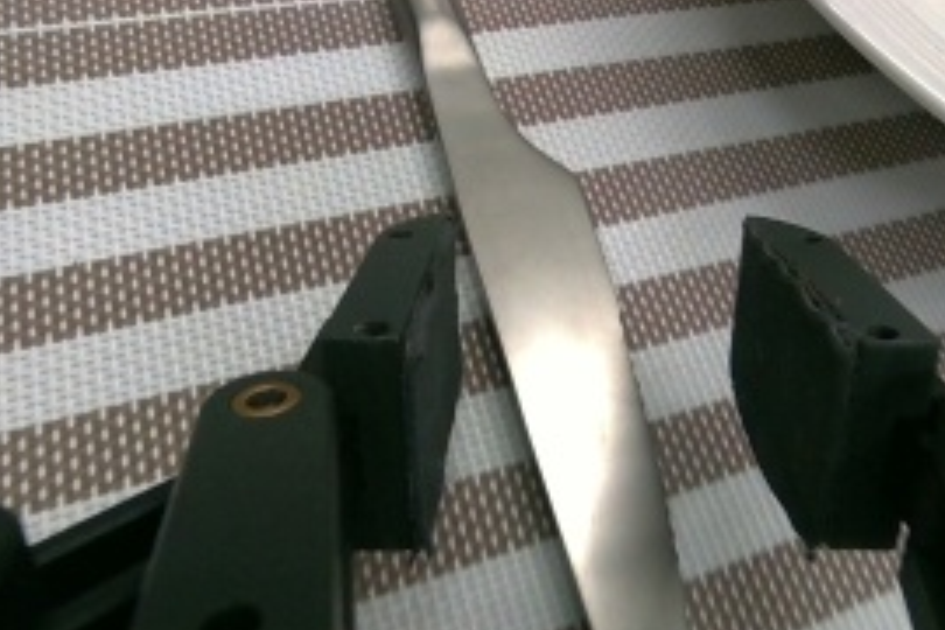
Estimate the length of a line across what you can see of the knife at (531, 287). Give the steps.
True span ≈ 2.0 cm
Edges: (487, 301), (604, 265)
Apparent span = √((604 − 487)² + (301 − 265)²) = 122 px
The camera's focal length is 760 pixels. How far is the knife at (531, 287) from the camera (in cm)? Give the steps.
Depth = focal length × true span ÷ apparent span = 760 × 2.0 ÷ 122 = 12.5 cm
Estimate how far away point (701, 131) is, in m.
0.143
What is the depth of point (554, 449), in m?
0.107
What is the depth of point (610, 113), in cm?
14.1
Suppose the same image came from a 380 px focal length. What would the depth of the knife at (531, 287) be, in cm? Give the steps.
Depth = focal length × true span ÷ apparent span = 380 × 2.0 ÷ 122 = 6.2 cm
